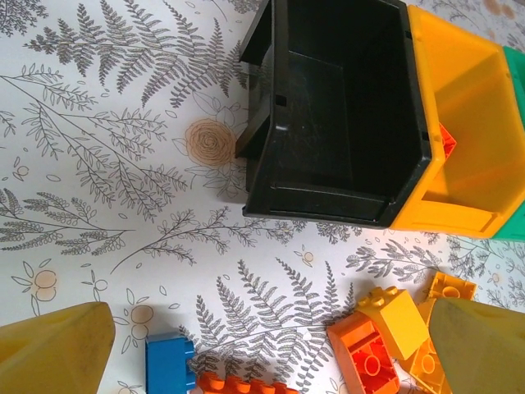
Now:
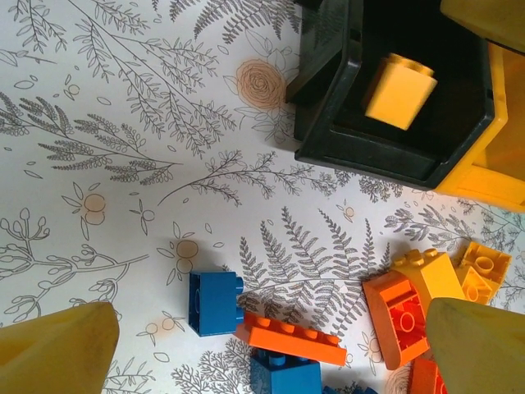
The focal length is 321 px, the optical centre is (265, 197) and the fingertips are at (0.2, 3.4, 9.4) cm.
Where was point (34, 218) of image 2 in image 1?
out of view
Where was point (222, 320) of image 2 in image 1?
[172, 388]
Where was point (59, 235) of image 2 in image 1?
[9, 315]
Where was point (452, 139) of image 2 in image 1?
[397, 180]
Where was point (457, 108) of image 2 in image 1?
[399, 150]
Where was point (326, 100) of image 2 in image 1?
[262, 161]
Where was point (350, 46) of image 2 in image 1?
[277, 111]
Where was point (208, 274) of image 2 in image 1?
[156, 343]
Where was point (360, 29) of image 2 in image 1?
[286, 94]
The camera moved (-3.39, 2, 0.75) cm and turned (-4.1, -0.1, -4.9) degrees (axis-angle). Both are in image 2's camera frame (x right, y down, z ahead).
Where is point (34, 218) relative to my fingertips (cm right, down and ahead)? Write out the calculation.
Match in image 1: out of view, so can't triangulate
Depth by eye ≈ 16.5 cm
Right of the camera ≈ -12.1 cm
Down from the camera ≈ 1.1 cm
Offset = (right, down, depth) - fingertips = (-12.1, 1.1, 16.5) - (0.2, 3.4, 9.4) = (-12.3, -2.3, 7.1) cm
Would closing now pinch that exact spot? no
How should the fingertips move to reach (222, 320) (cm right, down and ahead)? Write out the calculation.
Match in image 1: (172, 388)
Lens distortion: small
With the camera's turn undone = (172, 388) rotated by (4.1, 0.1, 4.9) degrees = (162, 350)
Shift in x = 162 - 222 = -60 px
Pixels from centre = 162 - 265 = -103 px
Depth = (focal length * move right - pixels from centre * move ahead) / shift = (321 * (-3.39) - (-103) * 0.75) / (-60) = (-1088.19 - (-77.25)) / (-60) = -1010.94 / (-60) = 16.8 cm
Right of the camera = (x - centre x) * depth / focal length = (222 - 265) * 16.8 / 321 = -2.3 cm
Down from the camera = (y - centre y) * depth / focal length = (320 - 197) * 16.8 / 321 = 6.4 cm
Offset = (right, down, depth) - fingertips = (-2.3, 6.4, 16.8) - (0.2, 3.4, 9.4) = (-2.5, 3.0, 7.4) cm
Would closing now pinch that exact spot? no
